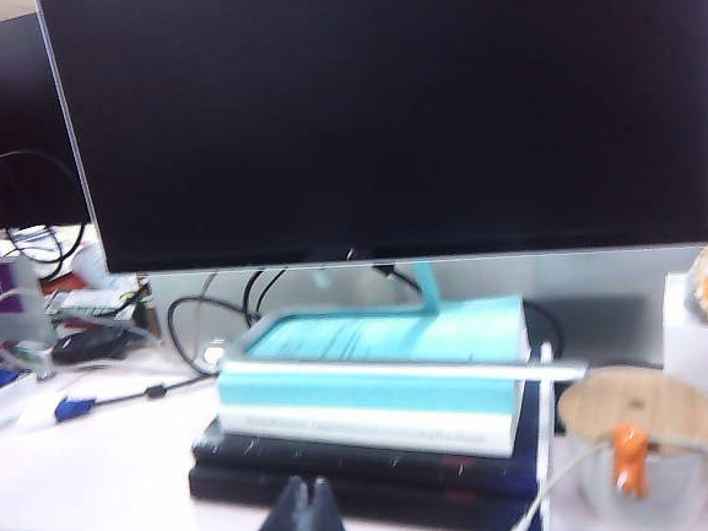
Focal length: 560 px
Looking through the camera, the surface at 544,250 is about 0.439 m away.
From the lens, the round wooden lid at pixel 641,408 is about 0.384 m away.
From the lens, the surface at 392,530 is about 0.417 m away.
Of the surface at 454,269 and the surface at 398,357, the one with the larger depth is the surface at 454,269.
